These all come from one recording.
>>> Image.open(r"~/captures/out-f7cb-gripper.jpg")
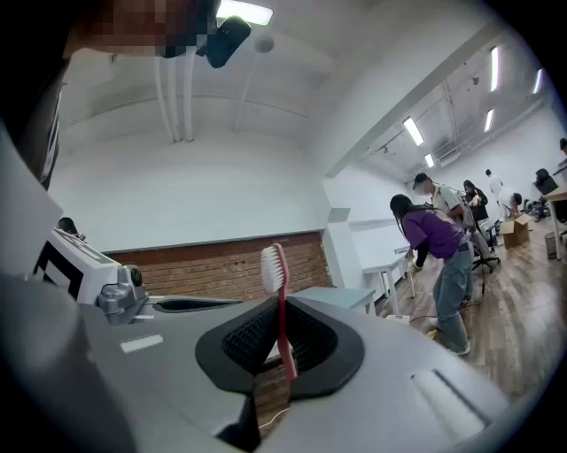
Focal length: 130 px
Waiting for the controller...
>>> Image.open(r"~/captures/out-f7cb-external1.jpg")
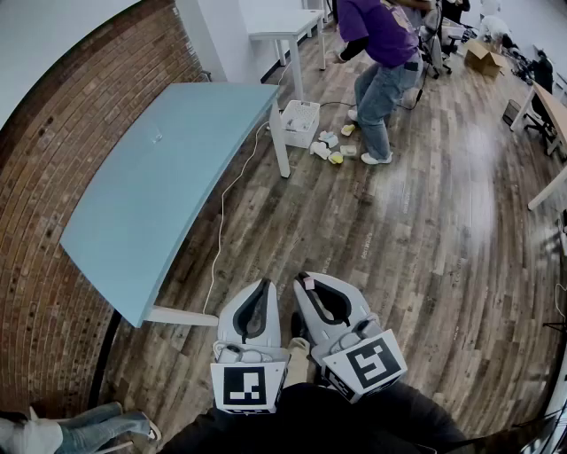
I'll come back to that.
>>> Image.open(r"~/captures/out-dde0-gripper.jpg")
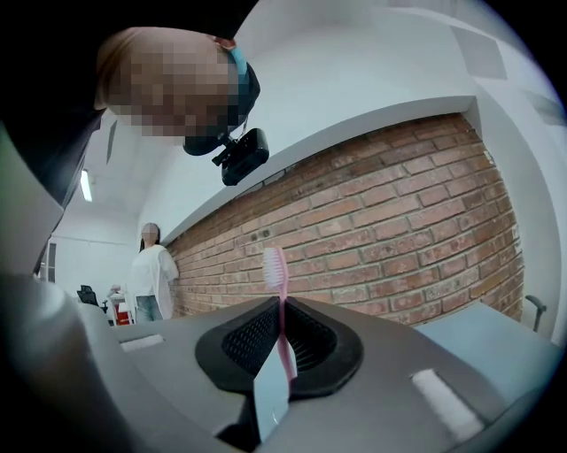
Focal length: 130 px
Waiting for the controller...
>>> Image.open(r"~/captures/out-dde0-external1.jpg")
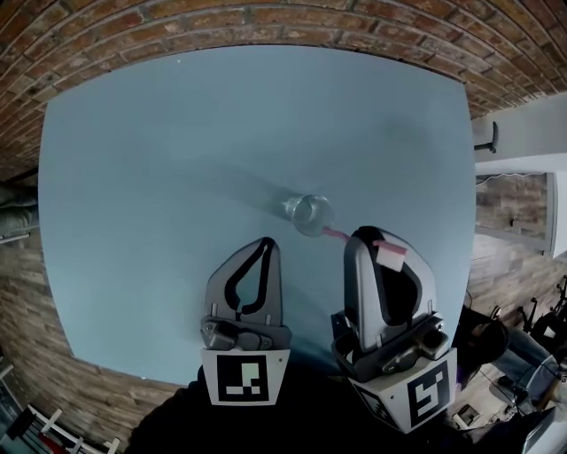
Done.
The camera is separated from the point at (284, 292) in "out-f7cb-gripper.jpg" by 0.3 ft.
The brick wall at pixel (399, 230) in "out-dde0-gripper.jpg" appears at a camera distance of 1.1 ft.
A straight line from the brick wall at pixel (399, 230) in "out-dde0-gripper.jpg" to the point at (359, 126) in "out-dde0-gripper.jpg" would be 1.2 ft long.
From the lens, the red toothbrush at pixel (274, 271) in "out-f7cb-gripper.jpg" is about 0.3 ft away.
